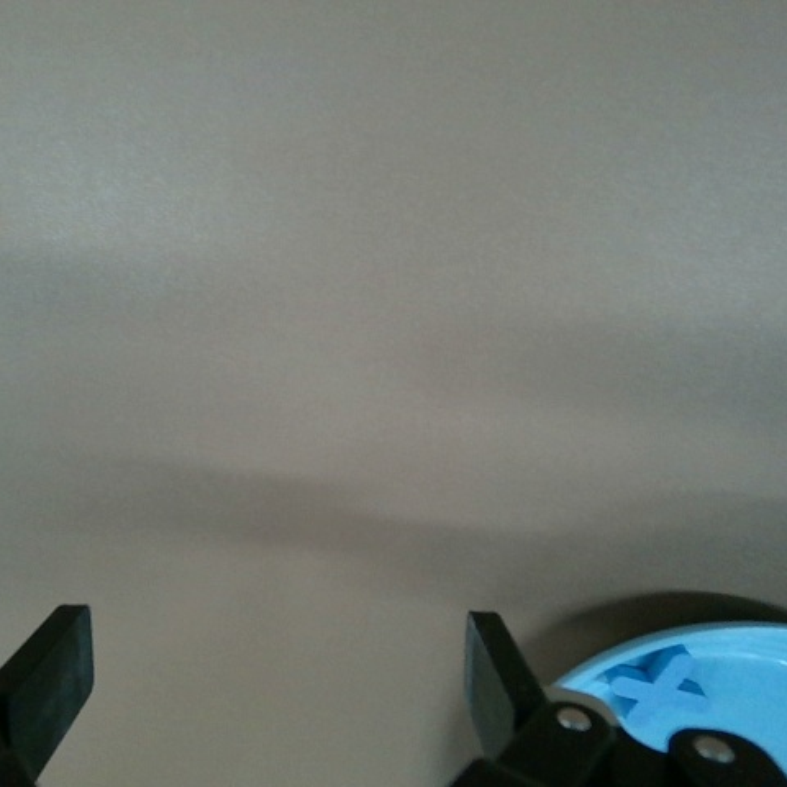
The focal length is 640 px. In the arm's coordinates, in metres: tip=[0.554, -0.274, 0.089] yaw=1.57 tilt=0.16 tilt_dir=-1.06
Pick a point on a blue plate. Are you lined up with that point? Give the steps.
Blue plate: at (758, 666)
Where the gripper would land: (326, 516)
Gap right in the image ≈ 0.164 m
Gap up in the image ≈ -0.053 m
Image right, in the arm's axes = (cos(yaw), sin(yaw)) = (cos(1.57), sin(1.57)) = (0.001, 1.000)
Image up, in the arm's axes = (-sin(yaw), cos(yaw)) = (-1.000, 0.001)
Move = gap right × image right + gap up × image up = 0.164 × (0.001, 1.000) + (-0.053) × (-1.000, 0.001) = (0.053, 0.164) m
New position = tip + move = (0.554, -0.274) + (0.053, 0.164) = (0.607, -0.110) m
Length of the move = √(0.053² + 0.164²) = 0.172 m
Lined up (within 0.02 m)? 0.172 ≥ 0.02, so no
